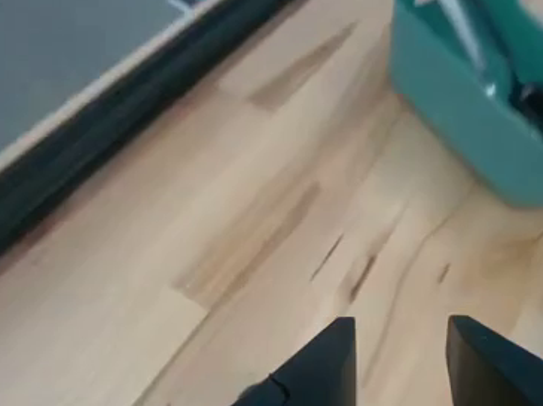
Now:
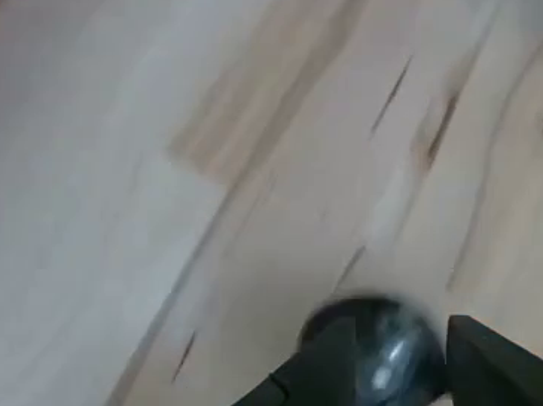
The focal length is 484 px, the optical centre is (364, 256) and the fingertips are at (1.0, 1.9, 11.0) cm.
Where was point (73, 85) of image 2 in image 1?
[121, 246]
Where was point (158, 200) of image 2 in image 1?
[159, 316]
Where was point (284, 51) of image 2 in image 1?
[257, 229]
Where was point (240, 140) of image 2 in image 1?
[219, 282]
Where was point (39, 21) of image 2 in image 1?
[111, 209]
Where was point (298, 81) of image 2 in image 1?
[264, 247]
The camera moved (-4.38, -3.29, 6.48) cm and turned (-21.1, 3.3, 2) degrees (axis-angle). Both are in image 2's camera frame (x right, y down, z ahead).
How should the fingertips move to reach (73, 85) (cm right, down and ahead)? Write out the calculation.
Match in image 1: (121, 246)
Lens distortion: small, but there's too little parallax to triangulate reliably
Depth by eye ≈ 14.3 cm
Right of the camera = (x − centre x) × depth / focal length = (73 − 364) × 14.3 / 484 = -8.6 cm
Down from the camera = (y − centre y) × depth / focal length = (85 − 256) × 14.3 / 484 = -5.1 cm
From the fingertips = (right, down, depth) − fingertips = (-8.6, -5.1, 14.3) − (1.0, 1.9, 11.0) = (-9.6, -7.0, 3.3) cm
Between the fingers? no
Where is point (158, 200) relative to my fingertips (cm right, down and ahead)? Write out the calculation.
Match in image 1: (159, 316)
Lens distortion: small
With the camera's turn undone = (159, 316) rotated by (21.1, -3.3, -2) degrees = (120, 142)
Shift in y = 142 − 200 = -58 px
Pixels from centre = 142 − 256 = -114 px
Depth = (focal length × move down − pixels from centre × move ahead) / shift = (484 × (-3.29) − (-114) × 6.48) / (-58) = (-1592.36 − (-738.72)) / (-58) = -853.64 / (-58) = 14.7 cm
Right of the camera = (x − centre x) × depth / focal length = (158 − 364) × 14.7 / 484 = -6.3 cm
Down from the camera = (y − centre y) × depth / focal length = (200 − 256) × 14.7 / 484 = -1.7 cm
From the fingertips = (right, down, depth) − fingertips = (-6.3, -1.7, 14.7) − (1.0, 1.9, 11.0) = (-7.3, -3.6, 3.7) cm
Between the fingers? no
